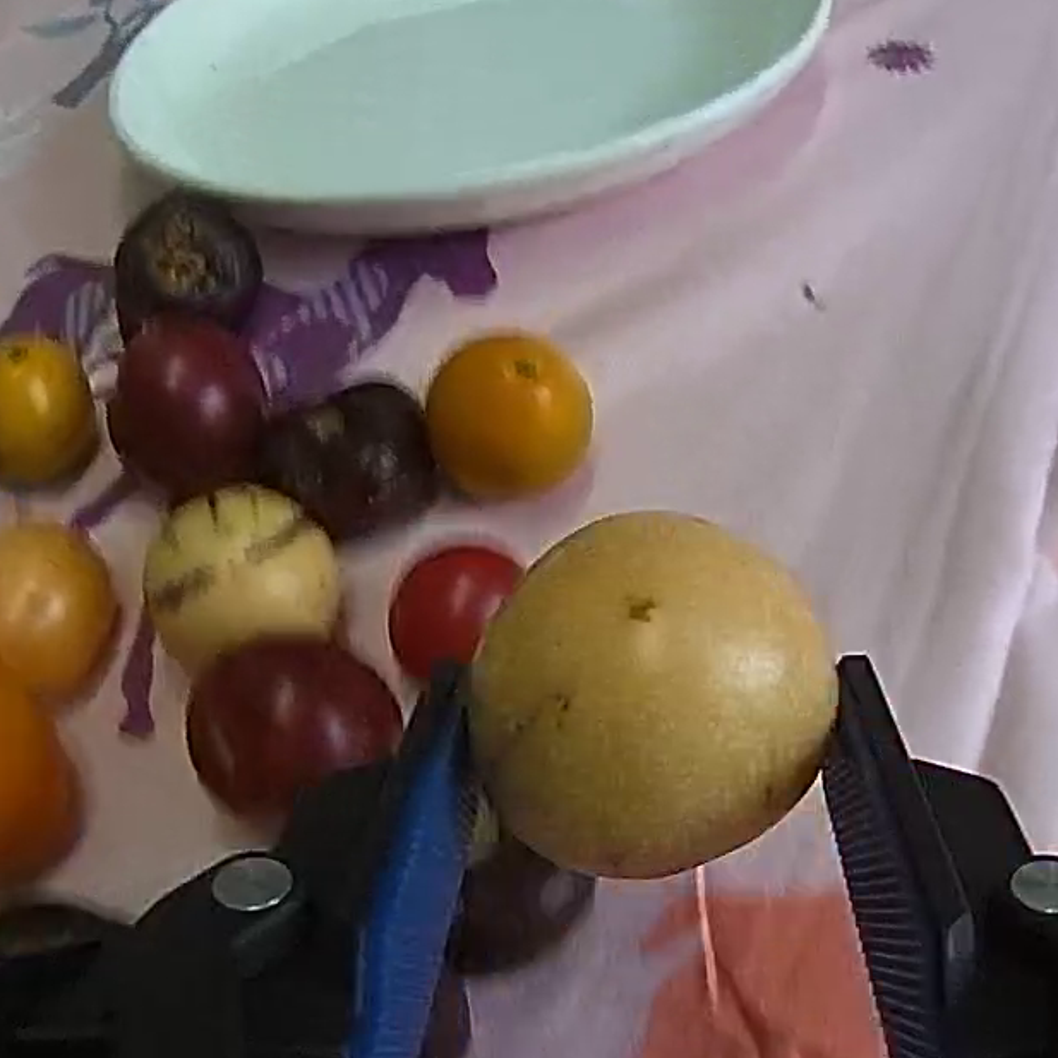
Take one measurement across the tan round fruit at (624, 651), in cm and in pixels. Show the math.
Actual size ≈ 3.8 cm
Edge pixels: (567, 537), (725, 853)
Size in pixels = √((725 − 567)² + (853 − 537)²) = 353 px
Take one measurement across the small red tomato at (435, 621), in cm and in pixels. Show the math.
Actual size ≈ 2.8 cm
Edge pixels: (406, 670), (480, 546)
Size in pixels = √((480 − 406)² + (670 − 546)²) = 144 px
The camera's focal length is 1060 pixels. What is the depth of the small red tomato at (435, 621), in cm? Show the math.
Depth = focal length × actual size ÷ size in pixels = 1060 × 2.8 ÷ 144 = 20.6 cm
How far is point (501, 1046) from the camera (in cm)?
15.4
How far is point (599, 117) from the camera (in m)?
0.340
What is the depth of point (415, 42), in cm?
39.3
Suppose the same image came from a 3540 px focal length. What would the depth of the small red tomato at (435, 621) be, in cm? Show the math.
Depth = focal length × actual size ÷ size in pixels = 3540 × 2.8 ÷ 144 = 68.8 cm
